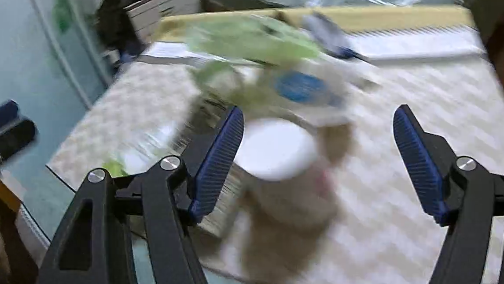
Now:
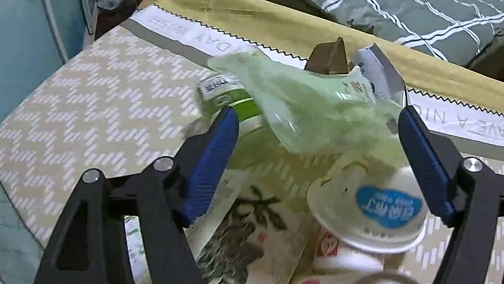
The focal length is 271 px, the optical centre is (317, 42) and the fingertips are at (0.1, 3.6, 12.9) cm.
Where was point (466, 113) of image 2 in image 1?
[409, 38]
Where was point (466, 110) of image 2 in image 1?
[408, 35]
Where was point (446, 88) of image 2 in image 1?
[386, 24]
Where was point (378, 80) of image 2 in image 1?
[318, 32]
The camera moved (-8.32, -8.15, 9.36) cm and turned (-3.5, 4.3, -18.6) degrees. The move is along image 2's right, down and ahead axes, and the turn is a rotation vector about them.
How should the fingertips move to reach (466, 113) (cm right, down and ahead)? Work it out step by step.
Match in image 1: (409, 38)
Lens distortion: too large to triangulate
Estimated depth ≈ 30.0 cm
Right of the camera ≈ 19.1 cm
Down from the camera ≈ 9.1 cm
Offset = (right, down, depth) − fingertips = (19.1, 9.1, 30.0) − (0.1, 3.6, 12.9) = (19.0, 5.5, 17.1) cm
Is that point where the fingertips would close? no
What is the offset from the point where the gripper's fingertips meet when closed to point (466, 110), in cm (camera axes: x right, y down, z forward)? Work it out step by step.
Match in image 1: (408, 35)
Lens distortion: too large to triangulate
Estimated depth ≈ 30.4 cm
Right of the camera ≈ 19.3 cm
Down from the camera ≈ 8.7 cm
Offset = (right, down, depth) − fingertips = (19.3, 8.7, 30.4) − (0.1, 3.6, 12.9) = (19.2, 5.1, 17.5) cm
Is that point where the fingertips would close? no
